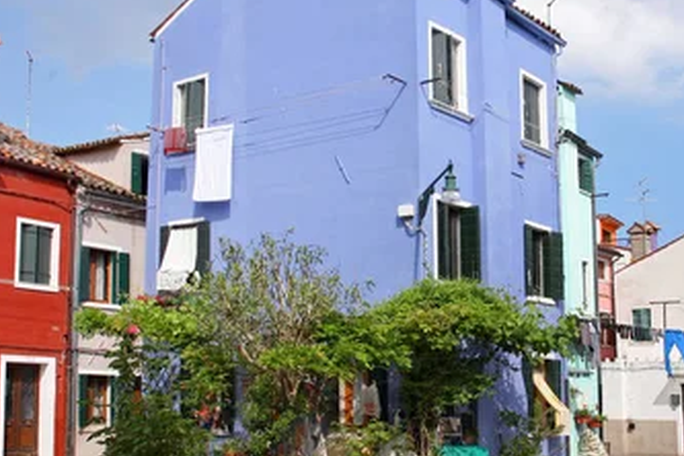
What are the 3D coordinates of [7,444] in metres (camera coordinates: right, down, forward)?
(-7.27, 4.71, 23.73)

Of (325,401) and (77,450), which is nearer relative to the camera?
(325,401)

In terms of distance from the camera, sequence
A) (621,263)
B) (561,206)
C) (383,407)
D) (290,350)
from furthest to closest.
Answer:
(621,263) → (561,206) → (383,407) → (290,350)

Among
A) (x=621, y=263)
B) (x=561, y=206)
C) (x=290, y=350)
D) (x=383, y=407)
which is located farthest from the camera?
(x=621, y=263)

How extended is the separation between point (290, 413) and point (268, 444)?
63cm

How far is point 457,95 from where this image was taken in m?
20.4

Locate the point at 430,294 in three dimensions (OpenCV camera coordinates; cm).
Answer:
(145, 109, 1758)

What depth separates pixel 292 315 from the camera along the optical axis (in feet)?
53.9

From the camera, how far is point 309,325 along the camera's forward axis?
16547 mm

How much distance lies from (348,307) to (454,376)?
7.06 feet

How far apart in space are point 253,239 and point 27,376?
278 inches

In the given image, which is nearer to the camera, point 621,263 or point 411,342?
point 411,342

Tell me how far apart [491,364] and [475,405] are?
848mm

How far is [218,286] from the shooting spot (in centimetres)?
1659

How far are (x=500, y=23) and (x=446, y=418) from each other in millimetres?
8063

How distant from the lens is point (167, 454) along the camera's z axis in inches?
347

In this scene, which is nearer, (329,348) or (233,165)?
(329,348)

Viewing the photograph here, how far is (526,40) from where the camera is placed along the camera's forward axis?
22818 millimetres

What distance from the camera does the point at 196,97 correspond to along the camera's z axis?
73.7 ft

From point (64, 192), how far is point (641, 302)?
78.4 ft

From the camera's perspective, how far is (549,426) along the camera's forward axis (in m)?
20.2

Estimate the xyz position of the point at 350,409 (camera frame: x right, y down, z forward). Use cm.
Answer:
(14, 308, 1827)

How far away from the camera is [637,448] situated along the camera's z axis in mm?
34867
